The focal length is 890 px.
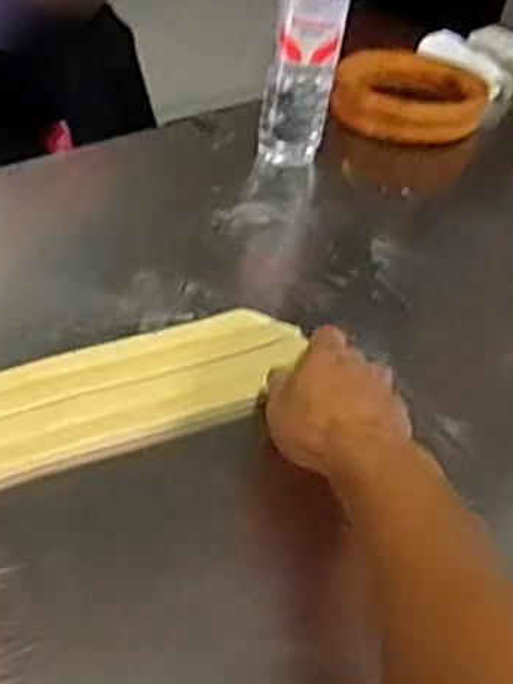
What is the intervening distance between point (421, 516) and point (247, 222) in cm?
47.8

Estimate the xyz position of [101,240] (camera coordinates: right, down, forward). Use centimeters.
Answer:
(-17.2, -11.2, 96.9)

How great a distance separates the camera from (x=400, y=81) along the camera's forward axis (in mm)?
1035

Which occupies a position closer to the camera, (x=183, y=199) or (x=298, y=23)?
(x=298, y=23)

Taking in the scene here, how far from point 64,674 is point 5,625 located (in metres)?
0.048

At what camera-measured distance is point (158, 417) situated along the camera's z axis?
0.625 m

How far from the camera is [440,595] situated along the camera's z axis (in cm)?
37.2

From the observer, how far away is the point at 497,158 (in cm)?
119.7

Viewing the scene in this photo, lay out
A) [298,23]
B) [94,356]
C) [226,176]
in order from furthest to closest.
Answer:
[226,176] > [298,23] > [94,356]

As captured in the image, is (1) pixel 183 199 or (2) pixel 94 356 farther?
(1) pixel 183 199

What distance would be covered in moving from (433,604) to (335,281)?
44.2cm

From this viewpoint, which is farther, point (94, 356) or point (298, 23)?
point (298, 23)

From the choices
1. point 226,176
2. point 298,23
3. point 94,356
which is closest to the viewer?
point 94,356

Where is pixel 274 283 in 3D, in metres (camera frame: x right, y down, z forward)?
(0.016, -0.064, 0.998)

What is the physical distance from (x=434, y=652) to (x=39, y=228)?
28.34 inches

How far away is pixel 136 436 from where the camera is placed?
612 mm

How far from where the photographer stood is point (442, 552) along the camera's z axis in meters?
0.388

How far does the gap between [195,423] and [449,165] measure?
0.556 meters

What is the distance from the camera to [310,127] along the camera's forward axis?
91.8 centimetres

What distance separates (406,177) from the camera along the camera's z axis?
1065mm

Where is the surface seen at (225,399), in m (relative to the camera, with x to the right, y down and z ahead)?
(-0.024, 0.042, 0.642)

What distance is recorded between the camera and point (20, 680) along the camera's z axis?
1.501ft

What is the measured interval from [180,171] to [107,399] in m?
0.396
